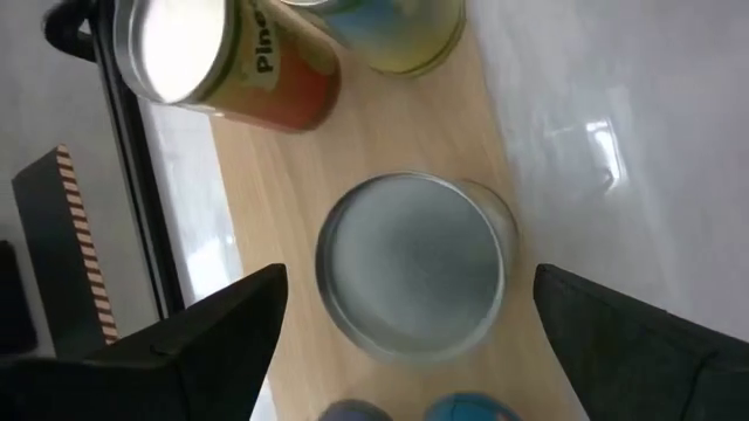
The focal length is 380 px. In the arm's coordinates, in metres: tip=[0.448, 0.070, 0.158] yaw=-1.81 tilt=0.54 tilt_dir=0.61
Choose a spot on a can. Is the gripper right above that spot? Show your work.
Can: at (412, 263)
Spot straight below the gripper: (433, 270)
Error right in the image ≈ -0.008 m
Error up in the image ≈ 0.002 m
Image right, in the arm's axes = (cos(yaw), sin(yaw)) = (cos(-1.81), sin(-1.81)) = (-0.237, -0.972)
Image up, in the arm's axes = (-sin(yaw), cos(yaw)) = (0.972, -0.237)
Move = error right × image right + error up × image up = -0.008 × (-0.237, -0.972) + 0.002 × (0.972, -0.237) = (0.004, 0.007) m
Target = tip + move = (0.448, 0.070) + (0.004, 0.007) = (0.452, 0.077) m
Distance to move = √(0.004² + 0.007²) = 0.008 m
Lined up (within 0.02 m)? 0.008 < 0.02, so yes
